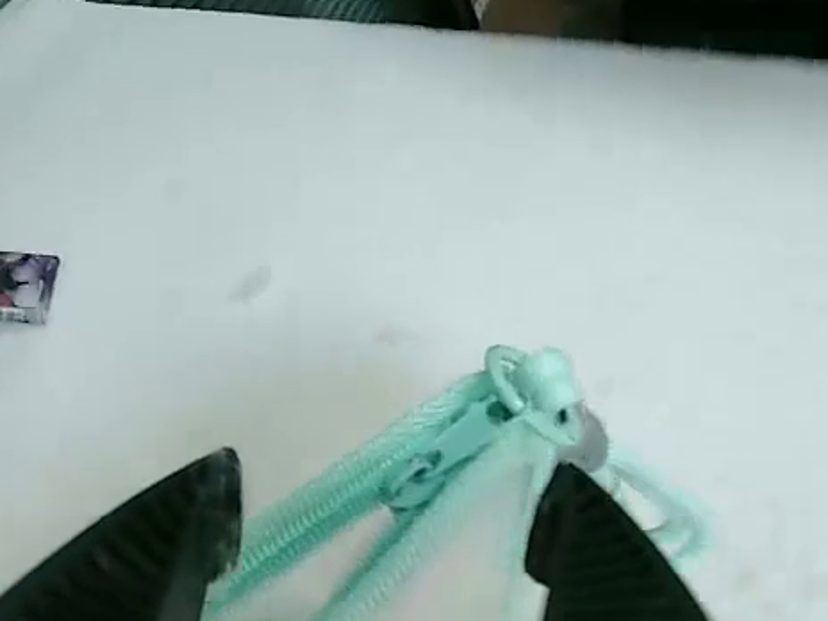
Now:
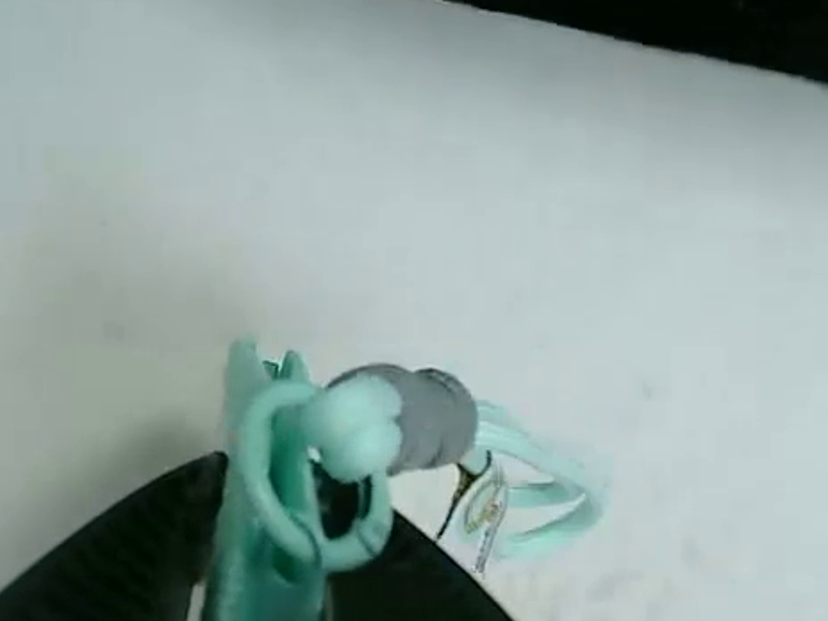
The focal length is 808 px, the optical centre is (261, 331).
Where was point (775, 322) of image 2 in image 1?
out of view
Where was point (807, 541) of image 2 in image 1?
out of view
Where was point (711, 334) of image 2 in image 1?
out of view
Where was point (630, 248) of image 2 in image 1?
out of view
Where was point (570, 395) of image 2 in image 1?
out of view
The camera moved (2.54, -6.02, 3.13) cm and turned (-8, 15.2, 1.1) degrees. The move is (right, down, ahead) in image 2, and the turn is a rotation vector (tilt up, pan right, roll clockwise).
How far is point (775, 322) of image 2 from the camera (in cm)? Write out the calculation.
Same point in image 1: out of view, so can't triangulate
Estimated depth: about 31.3 cm
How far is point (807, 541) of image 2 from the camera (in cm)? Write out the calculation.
Same point in image 1: out of view, so can't triangulate
Estimated depth: about 28.8 cm
